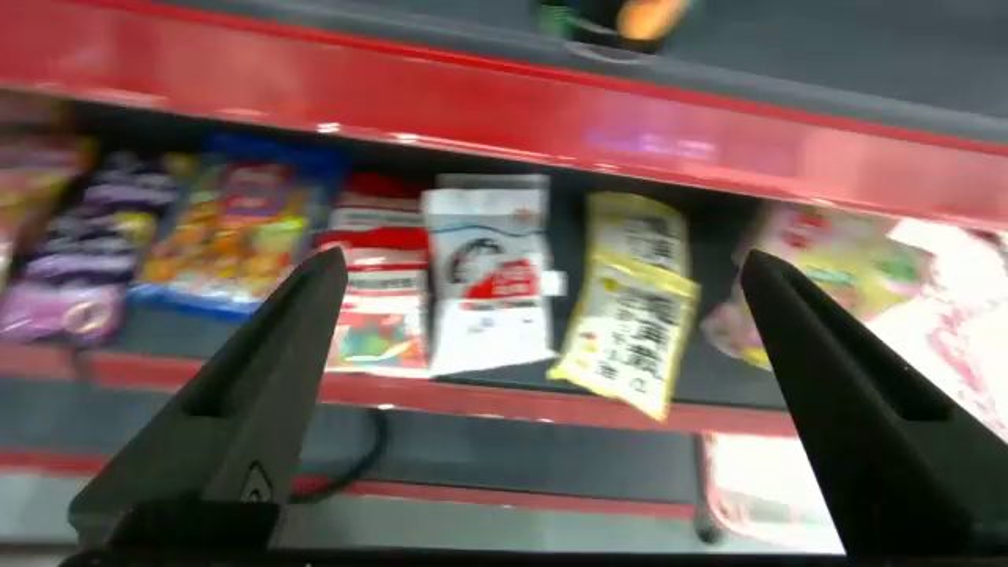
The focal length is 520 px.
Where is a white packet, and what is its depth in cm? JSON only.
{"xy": [484, 211], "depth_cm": 62.9}
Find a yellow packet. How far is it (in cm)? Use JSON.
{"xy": [632, 322], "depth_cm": 62.4}
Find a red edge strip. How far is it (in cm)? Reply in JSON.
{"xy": [57, 465], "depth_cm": 83.4}
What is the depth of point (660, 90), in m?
0.234
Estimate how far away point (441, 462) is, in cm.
90.8
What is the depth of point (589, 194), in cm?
72.5
